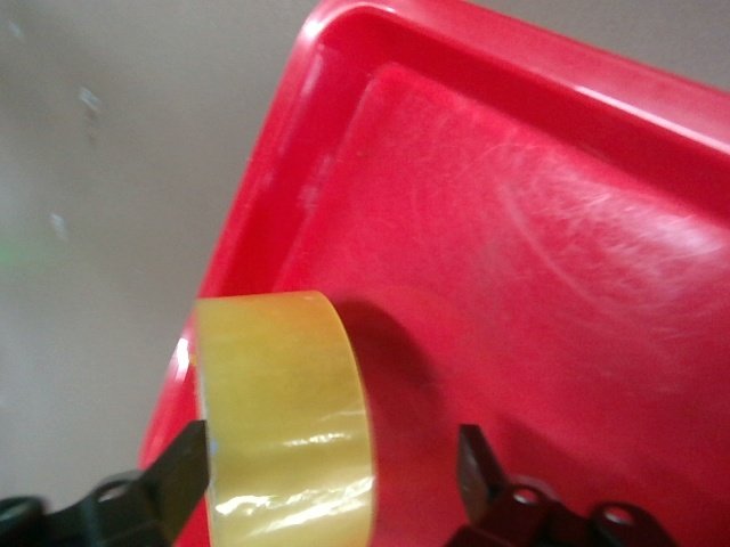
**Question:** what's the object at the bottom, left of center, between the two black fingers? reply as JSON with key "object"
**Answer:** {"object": "roll of yellow tape"}

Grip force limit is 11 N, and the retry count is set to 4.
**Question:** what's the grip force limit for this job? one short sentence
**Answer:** The grip force limit is 11 N.

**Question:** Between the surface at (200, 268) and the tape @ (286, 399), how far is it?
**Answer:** 17 cm

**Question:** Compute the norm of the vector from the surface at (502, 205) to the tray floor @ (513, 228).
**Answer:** 1 cm

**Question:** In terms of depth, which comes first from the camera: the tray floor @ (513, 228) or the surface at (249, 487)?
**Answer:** The surface at (249, 487)

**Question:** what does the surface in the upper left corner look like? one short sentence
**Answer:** It's a plain grey surface with a few pale glints on it.

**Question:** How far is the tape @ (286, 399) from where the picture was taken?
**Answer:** 15 cm

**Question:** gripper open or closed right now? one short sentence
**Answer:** The gripper is open.

